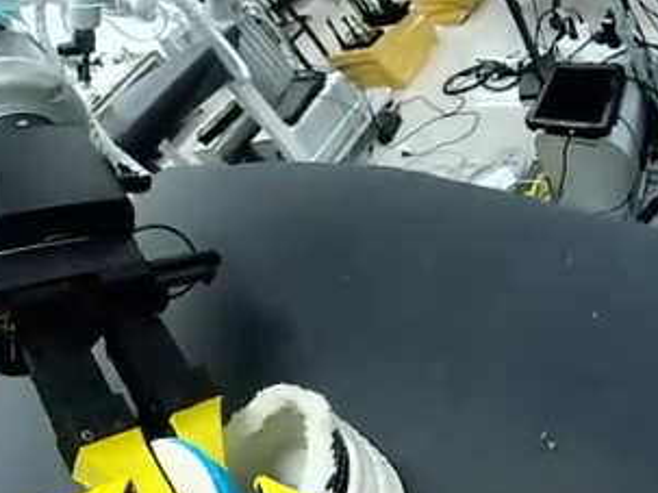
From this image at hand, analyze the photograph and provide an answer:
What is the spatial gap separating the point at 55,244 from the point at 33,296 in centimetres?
2.4

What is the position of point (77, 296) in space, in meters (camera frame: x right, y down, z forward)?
(-0.086, 0.016, 0.140)

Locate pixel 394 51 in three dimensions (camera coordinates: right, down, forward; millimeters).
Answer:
(352, -914, 2025)

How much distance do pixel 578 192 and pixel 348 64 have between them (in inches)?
58.57

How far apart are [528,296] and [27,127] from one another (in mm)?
225

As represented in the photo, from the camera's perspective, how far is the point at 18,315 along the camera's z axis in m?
0.126

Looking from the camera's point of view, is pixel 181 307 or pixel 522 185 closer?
pixel 181 307

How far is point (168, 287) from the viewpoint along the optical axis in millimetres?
174

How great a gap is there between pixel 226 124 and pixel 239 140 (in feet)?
0.507

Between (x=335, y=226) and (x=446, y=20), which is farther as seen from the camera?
(x=446, y=20)

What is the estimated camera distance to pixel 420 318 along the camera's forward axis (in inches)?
7.78

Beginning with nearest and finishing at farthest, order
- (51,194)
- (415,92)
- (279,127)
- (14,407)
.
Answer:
(51,194), (14,407), (279,127), (415,92)

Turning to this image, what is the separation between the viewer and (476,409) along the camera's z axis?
154mm

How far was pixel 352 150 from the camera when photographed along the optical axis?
187.1 centimetres

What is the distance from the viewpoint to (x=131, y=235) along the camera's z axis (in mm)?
171

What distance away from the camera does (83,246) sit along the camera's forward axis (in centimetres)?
15.1

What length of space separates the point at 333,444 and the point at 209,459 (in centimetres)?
3.5

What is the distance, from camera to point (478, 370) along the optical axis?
165mm

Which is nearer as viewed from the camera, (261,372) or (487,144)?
(261,372)

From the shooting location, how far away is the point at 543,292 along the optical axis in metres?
0.172

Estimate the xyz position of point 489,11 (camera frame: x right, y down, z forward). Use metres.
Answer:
(0.957, -1.280, 2.186)

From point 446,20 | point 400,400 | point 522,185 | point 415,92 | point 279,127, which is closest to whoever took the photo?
point 400,400

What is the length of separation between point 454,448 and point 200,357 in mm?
167
